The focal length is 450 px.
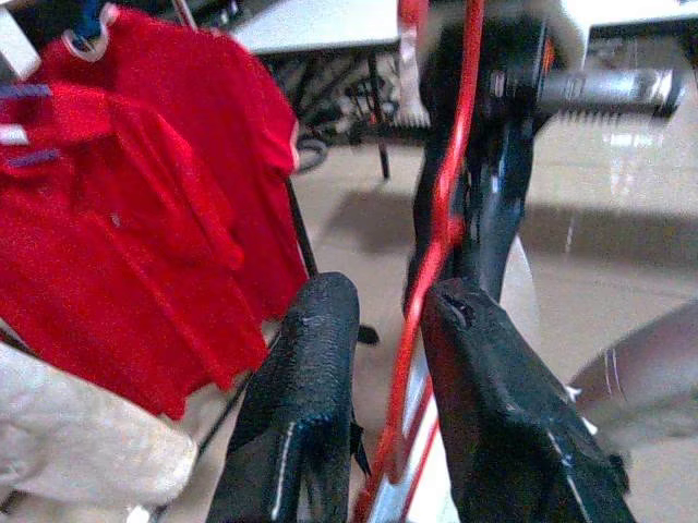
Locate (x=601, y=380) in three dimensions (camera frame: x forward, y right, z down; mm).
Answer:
(440, 246, 120)

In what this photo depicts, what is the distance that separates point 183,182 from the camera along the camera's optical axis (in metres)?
0.593

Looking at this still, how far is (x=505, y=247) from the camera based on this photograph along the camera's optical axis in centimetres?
14.1

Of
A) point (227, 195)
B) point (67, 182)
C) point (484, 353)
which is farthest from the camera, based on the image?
point (227, 195)

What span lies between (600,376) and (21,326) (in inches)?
28.30

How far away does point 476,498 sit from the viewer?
6.7cm

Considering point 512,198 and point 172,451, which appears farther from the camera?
point 172,451

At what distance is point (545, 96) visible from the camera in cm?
13.9

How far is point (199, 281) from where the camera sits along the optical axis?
712mm

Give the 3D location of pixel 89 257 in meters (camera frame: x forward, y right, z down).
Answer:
(0.604, -0.363, -0.004)

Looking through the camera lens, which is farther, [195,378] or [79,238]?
[195,378]

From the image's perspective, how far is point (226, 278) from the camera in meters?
0.723

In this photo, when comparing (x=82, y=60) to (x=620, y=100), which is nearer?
(x=620, y=100)

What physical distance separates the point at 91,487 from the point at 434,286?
2.119 feet

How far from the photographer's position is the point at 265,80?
71.3cm

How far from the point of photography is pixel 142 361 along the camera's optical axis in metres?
0.719

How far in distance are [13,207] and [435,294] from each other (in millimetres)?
621

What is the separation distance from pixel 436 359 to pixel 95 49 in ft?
2.206

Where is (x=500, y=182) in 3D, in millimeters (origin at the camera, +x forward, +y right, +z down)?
(142, 47, -25)

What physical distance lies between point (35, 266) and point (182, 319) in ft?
0.732

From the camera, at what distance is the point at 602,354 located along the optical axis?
448 millimetres

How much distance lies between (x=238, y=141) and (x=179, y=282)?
0.248 m

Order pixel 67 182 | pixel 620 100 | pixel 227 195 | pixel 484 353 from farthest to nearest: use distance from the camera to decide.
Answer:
pixel 227 195 > pixel 67 182 > pixel 620 100 > pixel 484 353
